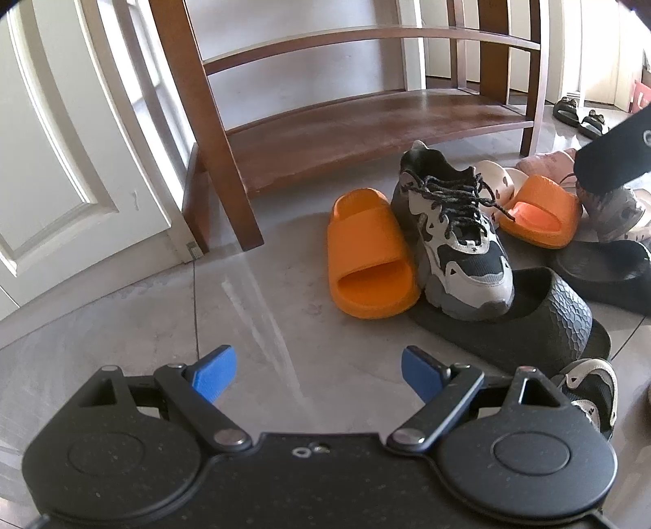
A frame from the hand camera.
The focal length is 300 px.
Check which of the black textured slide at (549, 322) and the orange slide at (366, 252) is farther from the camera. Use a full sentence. Of the two, the black textured slide at (549, 322) and the orange slide at (366, 252), the farther is the orange slide.
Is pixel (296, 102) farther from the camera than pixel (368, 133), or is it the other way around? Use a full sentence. Out of pixel (296, 102) and pixel (368, 133), the one further from the camera is pixel (296, 102).
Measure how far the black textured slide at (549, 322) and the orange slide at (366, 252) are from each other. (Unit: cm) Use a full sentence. Measured point to point, the black textured slide at (549, 322) and the orange slide at (366, 252) are 20.9 centimeters apart.
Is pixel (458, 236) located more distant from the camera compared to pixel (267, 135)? no
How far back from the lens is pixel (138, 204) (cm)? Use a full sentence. The camera depth at pixel (138, 204) is 35.6 centimeters.
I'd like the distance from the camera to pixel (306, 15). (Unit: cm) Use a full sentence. From the viewpoint of this photo, pixel (306, 15) is 52.0 centimeters away.
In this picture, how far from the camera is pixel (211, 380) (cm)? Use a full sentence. The depth of pixel (211, 380) is 10.4 centimeters.
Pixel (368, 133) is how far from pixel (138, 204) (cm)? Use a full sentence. Pixel (138, 204) and pixel (368, 133) sit about 38.2 centimeters from each other.
